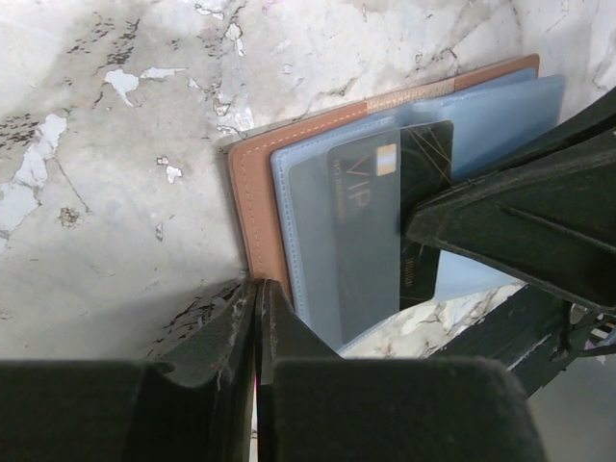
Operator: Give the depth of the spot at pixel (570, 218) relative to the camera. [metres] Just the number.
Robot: 0.157
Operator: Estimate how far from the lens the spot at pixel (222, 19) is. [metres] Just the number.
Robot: 0.116
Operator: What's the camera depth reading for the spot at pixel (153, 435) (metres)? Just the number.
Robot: 0.033
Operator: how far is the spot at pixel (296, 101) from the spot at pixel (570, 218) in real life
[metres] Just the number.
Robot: 0.108
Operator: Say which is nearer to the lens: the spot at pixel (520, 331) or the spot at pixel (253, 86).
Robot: spot at pixel (253, 86)
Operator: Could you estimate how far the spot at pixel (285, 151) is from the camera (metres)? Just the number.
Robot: 0.133
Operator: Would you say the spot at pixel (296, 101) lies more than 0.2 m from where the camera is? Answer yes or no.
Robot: No.
